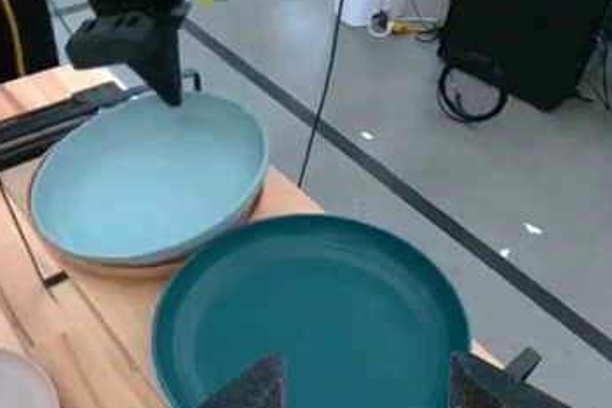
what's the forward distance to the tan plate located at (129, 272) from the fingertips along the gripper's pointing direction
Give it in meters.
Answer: 0.284 m
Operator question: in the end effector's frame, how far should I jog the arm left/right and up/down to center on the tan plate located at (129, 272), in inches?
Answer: left by 5.9 in / down by 3.3 in
